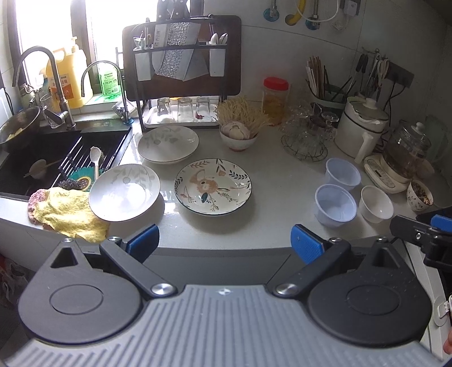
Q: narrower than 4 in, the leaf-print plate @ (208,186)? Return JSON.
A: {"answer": false}
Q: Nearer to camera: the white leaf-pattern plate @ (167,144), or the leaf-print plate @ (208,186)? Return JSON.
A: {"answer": "leaf-print plate"}
